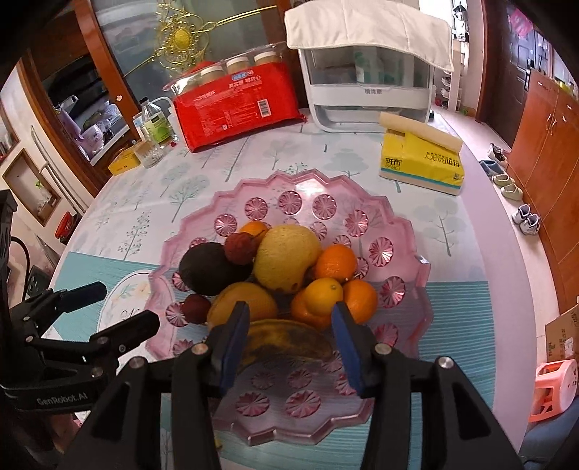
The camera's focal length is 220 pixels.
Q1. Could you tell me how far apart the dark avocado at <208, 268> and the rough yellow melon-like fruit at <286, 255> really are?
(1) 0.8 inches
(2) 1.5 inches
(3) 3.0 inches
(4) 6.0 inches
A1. (3) 3.0 inches

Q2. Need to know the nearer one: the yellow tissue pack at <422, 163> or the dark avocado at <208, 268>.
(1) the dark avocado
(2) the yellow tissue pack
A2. (1) the dark avocado

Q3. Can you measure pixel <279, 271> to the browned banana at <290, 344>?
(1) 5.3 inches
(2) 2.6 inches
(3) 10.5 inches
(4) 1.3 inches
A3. (2) 2.6 inches

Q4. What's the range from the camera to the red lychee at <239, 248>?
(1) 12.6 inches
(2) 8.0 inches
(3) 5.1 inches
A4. (2) 8.0 inches

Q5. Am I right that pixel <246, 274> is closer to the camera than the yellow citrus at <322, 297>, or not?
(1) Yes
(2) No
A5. (2) No

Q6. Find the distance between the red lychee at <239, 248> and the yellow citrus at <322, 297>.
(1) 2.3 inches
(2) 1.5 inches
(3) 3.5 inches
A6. (3) 3.5 inches

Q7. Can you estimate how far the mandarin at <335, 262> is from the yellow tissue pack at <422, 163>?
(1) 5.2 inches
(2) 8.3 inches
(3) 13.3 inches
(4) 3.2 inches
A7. (2) 8.3 inches

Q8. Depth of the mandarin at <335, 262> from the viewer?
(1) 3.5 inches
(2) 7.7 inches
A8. (2) 7.7 inches

